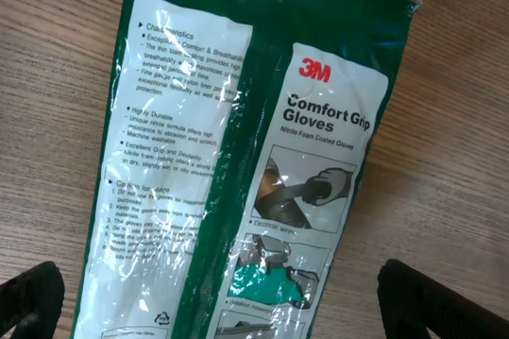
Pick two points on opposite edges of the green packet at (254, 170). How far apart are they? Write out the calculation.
Physical size ≈ 13.1 cm
Edge pixels: (102, 147), (358, 186)
Size in pixels = √((358 - 102)² + (186 - 147)²) = 259 px
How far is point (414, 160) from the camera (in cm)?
17.7
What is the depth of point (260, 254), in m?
0.161
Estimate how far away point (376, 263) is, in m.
0.188
